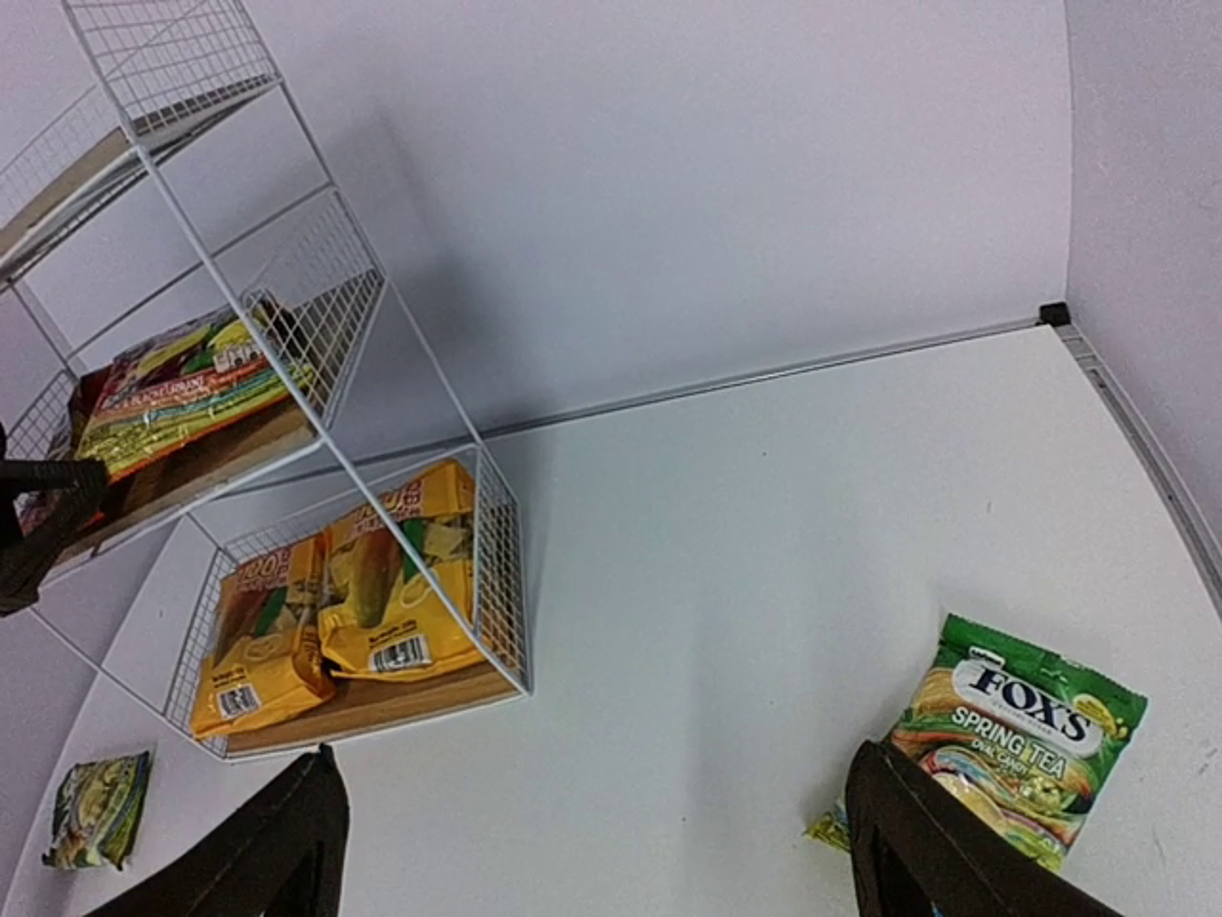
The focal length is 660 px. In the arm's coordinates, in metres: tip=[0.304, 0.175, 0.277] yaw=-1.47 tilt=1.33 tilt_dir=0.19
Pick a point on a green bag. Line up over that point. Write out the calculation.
Green bag: at (1022, 736)
Spot straight below the gripper: below the image
Error right in the image ≈ 0.150 m
Error up in the image ≈ 0.072 m
Image right, in the arm's axes = (cos(yaw), sin(yaw)) = (cos(-1.47), sin(-1.47)) = (0.101, -0.995)
Image up, in the arm's axes = (-sin(yaw), cos(yaw)) = (0.995, 0.101)
Move = error right * image right + error up * image up = 0.150 * (0.101, -0.995) + 0.072 * (0.995, 0.101) = (0.087, -0.142) m
New position = tip + move = (0.304, 0.175) + (0.087, -0.142) = (0.391, 0.033) m
Length of the move = sqrt(0.087^2 + (-0.142)^2) = 0.167 m
Lined up before the move (within 0.02 m)? 0.167 >= 0.02, so no
